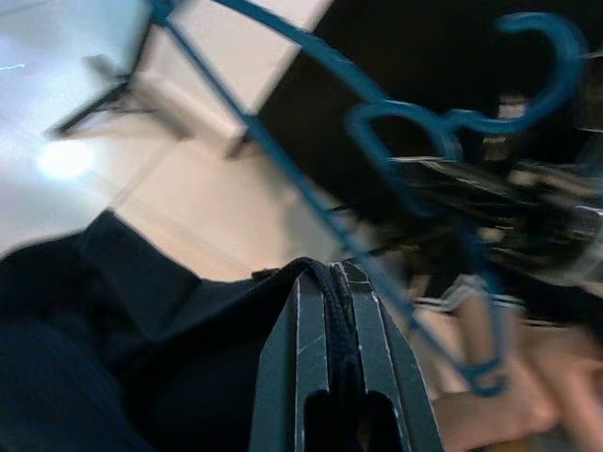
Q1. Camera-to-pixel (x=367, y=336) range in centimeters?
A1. Approximately 7.6 cm.

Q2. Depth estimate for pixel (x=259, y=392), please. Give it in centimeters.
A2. Approximately 6.6 cm.

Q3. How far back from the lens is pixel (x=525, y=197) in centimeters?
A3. Approximately 19.5 cm.

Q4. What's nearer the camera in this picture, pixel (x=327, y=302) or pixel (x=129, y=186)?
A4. Pixel (x=327, y=302).

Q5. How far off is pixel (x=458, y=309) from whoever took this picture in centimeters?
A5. Approximately 90.4 cm.

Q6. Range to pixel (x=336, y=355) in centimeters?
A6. Approximately 7.5 cm.

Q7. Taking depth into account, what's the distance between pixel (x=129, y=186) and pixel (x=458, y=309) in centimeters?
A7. Approximately 87.8 cm.

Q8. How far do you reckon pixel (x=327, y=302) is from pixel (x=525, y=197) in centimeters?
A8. Approximately 15.6 cm.

